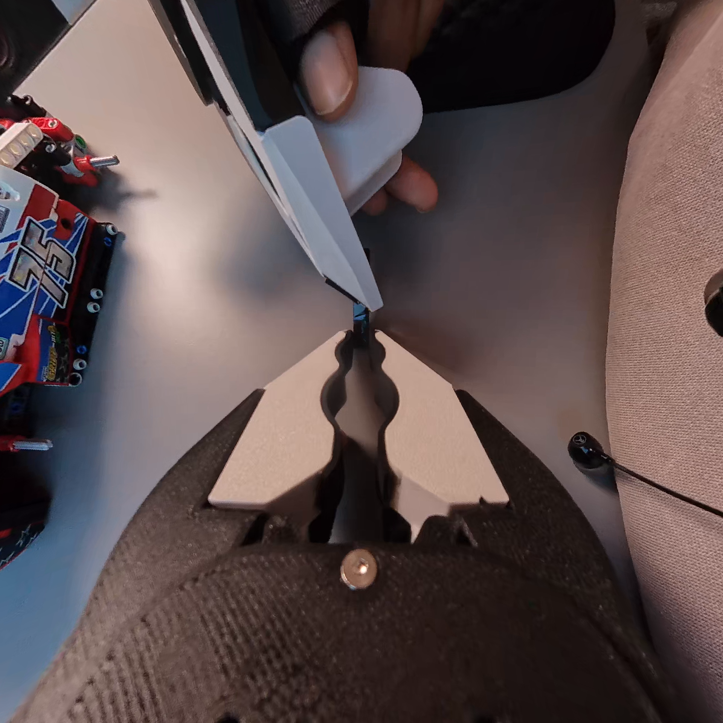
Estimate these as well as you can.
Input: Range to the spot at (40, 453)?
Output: Approx. 157 mm
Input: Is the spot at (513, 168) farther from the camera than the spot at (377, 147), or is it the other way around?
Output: The spot at (513, 168)
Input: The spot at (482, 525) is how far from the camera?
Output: Approx. 60 mm
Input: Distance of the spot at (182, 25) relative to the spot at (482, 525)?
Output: Approx. 168 mm
